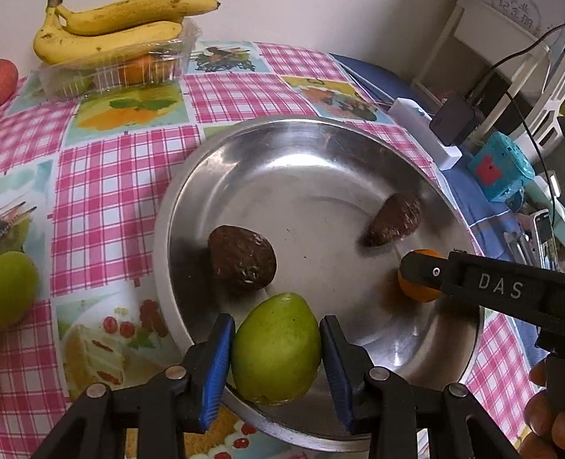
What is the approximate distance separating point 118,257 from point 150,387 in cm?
10.8

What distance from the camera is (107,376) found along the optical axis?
0.107 meters

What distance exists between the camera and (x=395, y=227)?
19.0 cm

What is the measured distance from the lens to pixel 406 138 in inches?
11.70

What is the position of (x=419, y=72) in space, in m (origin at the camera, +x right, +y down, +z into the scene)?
(0.321, -0.373, 0.505)

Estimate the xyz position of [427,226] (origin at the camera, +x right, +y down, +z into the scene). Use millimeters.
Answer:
(127, -5, 216)

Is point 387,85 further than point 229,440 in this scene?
Yes

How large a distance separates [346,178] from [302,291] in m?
0.112

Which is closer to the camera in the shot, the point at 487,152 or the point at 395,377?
the point at 395,377

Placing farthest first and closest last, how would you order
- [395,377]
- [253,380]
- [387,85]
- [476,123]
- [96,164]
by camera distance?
[387,85], [476,123], [96,164], [253,380], [395,377]

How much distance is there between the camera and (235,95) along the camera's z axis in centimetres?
25.4

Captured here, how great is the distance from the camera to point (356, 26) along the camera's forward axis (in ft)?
1.304

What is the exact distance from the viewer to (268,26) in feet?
1.177

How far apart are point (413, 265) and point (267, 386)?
11.7 centimetres

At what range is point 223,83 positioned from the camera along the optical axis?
0.889 ft

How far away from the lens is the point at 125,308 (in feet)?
0.426

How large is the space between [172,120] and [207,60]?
0.165m
